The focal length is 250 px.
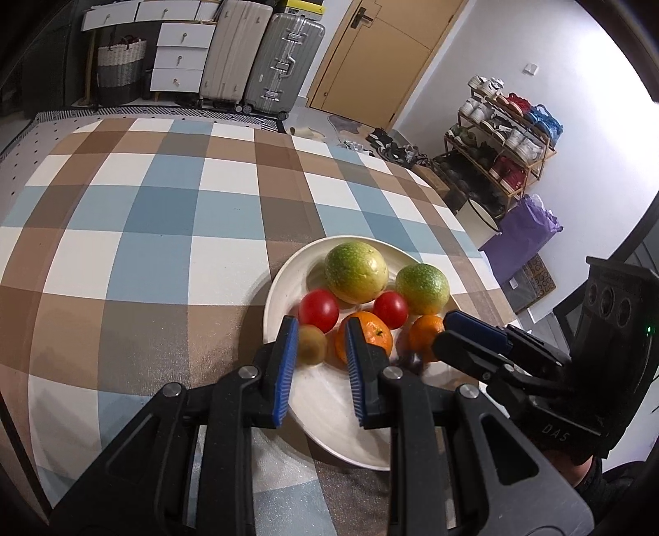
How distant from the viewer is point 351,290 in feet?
0.63

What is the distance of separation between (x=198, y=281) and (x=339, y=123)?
2.36m

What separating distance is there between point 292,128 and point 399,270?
5.398 feet

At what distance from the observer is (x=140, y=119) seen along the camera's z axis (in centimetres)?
27.7

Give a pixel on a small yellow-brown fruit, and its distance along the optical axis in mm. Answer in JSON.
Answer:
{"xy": [311, 351], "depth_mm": 155}

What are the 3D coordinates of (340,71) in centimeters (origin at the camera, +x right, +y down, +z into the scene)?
(16.4, -177.9, 193.8)

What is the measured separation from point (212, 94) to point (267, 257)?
5.544 feet

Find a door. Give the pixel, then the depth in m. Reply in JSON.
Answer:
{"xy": [383, 49], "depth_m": 1.794}

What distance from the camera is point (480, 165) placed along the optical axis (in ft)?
4.42

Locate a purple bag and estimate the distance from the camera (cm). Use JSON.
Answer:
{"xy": [524, 235], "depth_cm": 107.0}

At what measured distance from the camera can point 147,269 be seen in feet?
0.54

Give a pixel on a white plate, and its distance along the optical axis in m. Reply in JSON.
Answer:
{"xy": [329, 420], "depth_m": 0.144}

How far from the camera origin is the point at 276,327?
6.65 inches

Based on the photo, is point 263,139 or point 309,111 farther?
point 309,111

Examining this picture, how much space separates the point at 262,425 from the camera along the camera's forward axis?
0.208 feet

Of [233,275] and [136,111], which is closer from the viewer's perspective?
[233,275]

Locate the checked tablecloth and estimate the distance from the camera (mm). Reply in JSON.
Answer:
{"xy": [164, 230], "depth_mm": 192}

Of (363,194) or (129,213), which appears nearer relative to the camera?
(129,213)

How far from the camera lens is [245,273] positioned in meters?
0.20

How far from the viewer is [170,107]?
1.21 m

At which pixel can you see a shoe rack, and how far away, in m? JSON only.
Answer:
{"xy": [503, 151], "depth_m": 1.219}

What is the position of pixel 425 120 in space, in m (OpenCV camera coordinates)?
(1.068, -1.442, 2.205)

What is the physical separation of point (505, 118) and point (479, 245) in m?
0.96
